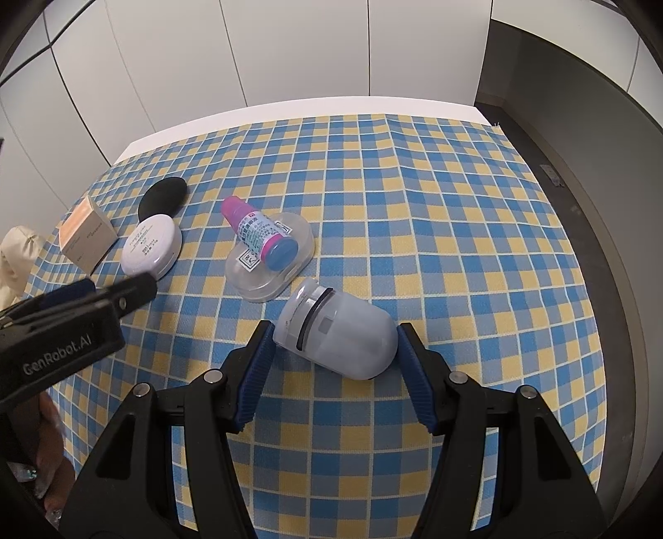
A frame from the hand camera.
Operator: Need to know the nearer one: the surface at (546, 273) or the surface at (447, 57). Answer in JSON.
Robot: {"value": "surface at (546, 273)"}
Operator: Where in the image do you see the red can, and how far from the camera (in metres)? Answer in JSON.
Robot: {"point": null, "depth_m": null}
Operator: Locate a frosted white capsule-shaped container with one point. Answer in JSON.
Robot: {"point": [340, 339]}
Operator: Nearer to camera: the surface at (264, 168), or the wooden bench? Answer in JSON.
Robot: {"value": null}
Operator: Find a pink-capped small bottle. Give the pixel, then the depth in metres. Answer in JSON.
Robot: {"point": [259, 231], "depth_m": 0.13}
